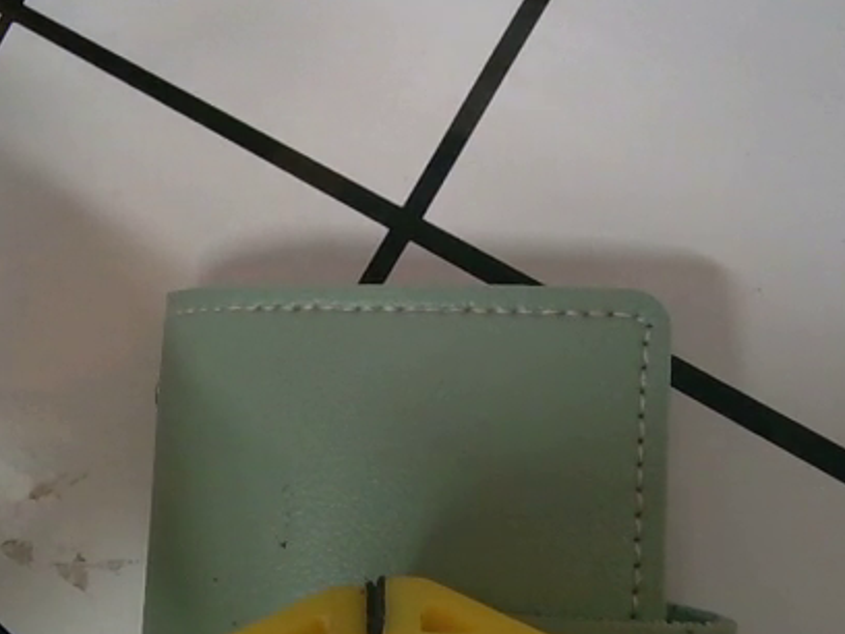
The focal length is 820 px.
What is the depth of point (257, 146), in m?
0.142
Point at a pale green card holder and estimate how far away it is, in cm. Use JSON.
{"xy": [469, 440], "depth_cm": 10.3}
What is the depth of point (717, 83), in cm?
11.7
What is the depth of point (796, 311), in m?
0.109
